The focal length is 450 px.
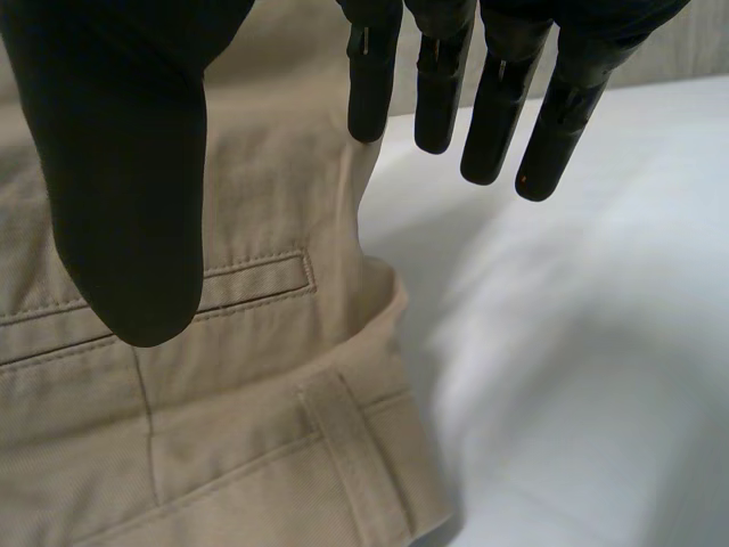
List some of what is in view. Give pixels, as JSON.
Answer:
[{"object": "welt pocket", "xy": [256, 279]}]

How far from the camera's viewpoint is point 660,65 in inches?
19.97

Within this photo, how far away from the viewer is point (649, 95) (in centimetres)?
49.7

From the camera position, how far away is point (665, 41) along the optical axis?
493mm

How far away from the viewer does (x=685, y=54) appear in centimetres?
48.8

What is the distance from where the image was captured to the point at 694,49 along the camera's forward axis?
1.577 ft

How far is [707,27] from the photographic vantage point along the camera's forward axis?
1.526 ft

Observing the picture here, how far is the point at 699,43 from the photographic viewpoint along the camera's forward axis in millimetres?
476

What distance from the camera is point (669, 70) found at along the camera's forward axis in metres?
0.504
